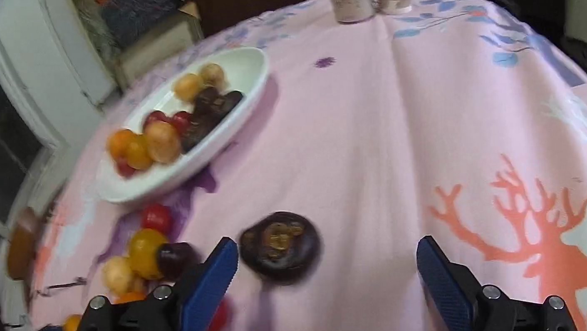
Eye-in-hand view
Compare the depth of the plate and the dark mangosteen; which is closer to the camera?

The dark mangosteen

